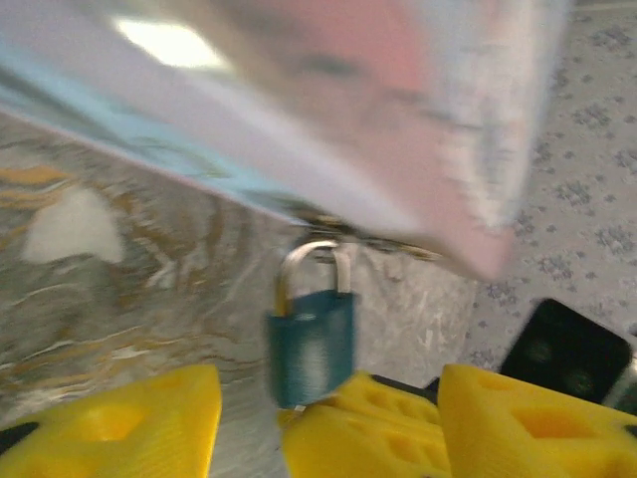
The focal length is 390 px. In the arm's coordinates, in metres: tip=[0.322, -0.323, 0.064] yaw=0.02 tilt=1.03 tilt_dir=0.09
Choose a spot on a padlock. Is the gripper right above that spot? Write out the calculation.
Padlock: at (311, 343)
Spot straight below the gripper: (318, 382)
Gap right in the picture ~ 0.000 m
Gap up in the picture ~ 0.010 m
Picture right, in the arm's axes = (cos(yaw), sin(yaw)) = (cos(0.02), sin(0.02)) = (1.000, 0.020)
Picture up, in the arm's axes = (-sin(yaw), cos(yaw)) = (-0.020, 1.000)
Move = gap right * picture right + gap up * picture up = 0.000 * (1.000, 0.020) + 0.010 * (-0.020, 1.000) = (0.000, 0.010) m
Goal = tip + move = (0.322, -0.323) + (0.000, 0.010) = (0.322, -0.313) m
Length of the move = sqrt(0.000**2 + 0.010**2) = 0.010 m
Lined up (within 0.02 m)? 0.010 < 0.02, so yes
